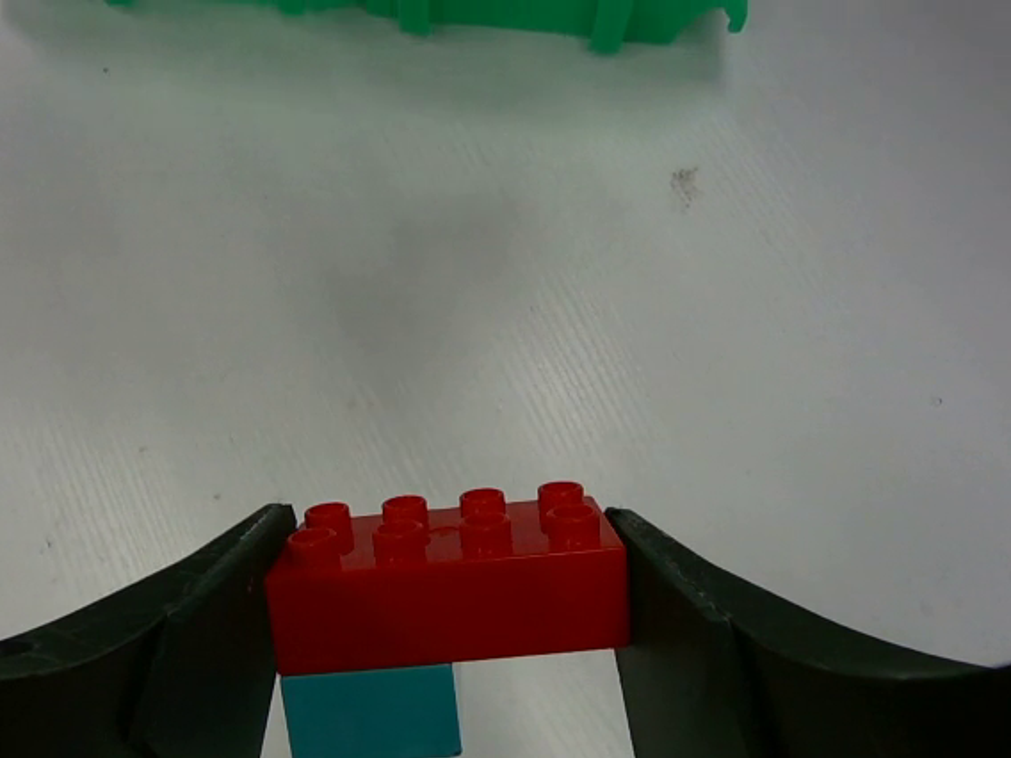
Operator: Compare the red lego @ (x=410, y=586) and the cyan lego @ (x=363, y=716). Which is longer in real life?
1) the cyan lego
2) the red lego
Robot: 2
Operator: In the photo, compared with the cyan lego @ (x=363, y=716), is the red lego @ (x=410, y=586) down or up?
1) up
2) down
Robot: 1
